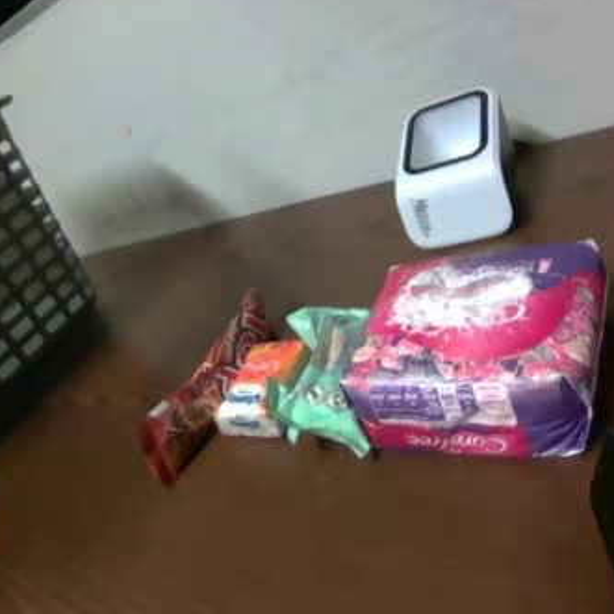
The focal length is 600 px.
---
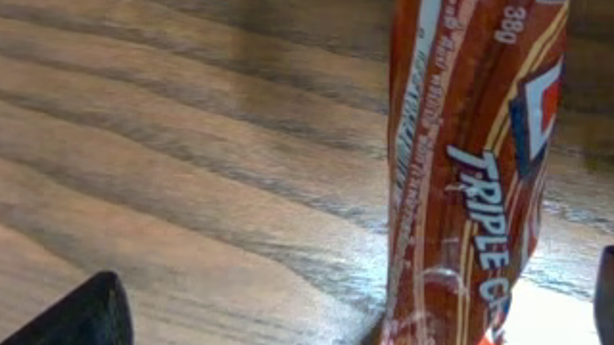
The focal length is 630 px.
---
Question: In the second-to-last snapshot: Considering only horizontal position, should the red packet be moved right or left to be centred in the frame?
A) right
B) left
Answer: A

